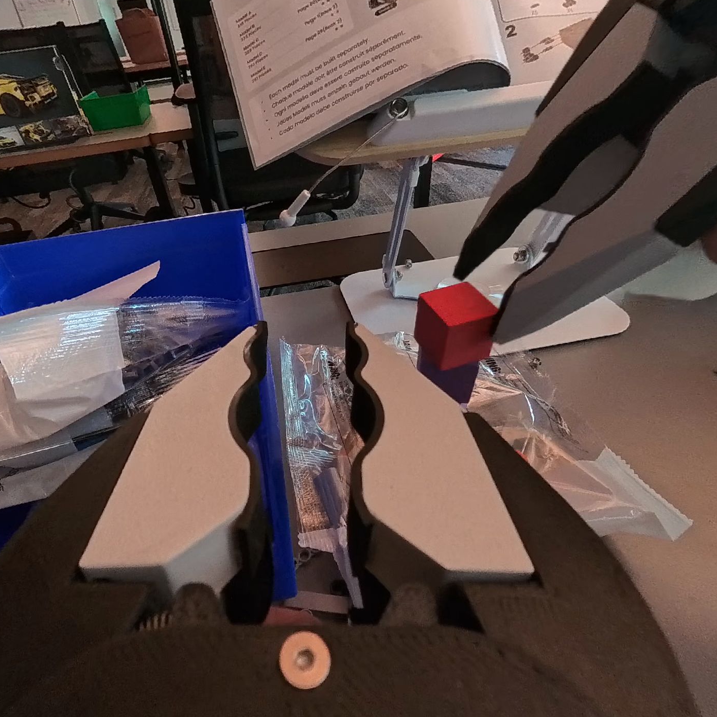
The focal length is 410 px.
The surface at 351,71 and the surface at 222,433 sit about 24.4 cm from each other.
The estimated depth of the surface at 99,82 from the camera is 293.1 cm.
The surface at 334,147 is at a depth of 26.5 cm.
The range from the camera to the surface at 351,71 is 24.6 cm.
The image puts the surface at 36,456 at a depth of 18.1 cm.
